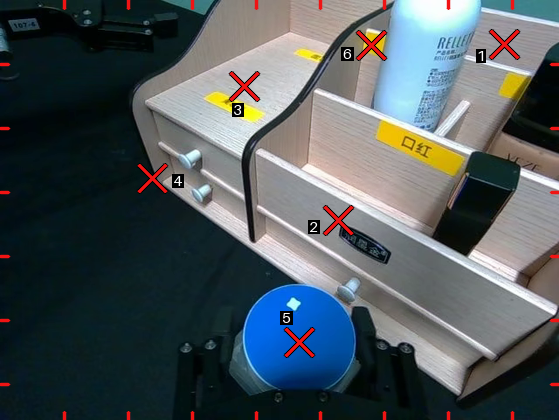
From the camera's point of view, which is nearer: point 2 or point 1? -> point 2
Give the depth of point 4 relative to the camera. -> 318 millimetres
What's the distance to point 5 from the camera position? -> 160 millimetres
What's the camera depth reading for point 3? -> 267 millimetres
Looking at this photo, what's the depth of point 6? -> 238 millimetres
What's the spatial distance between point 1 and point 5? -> 237 millimetres
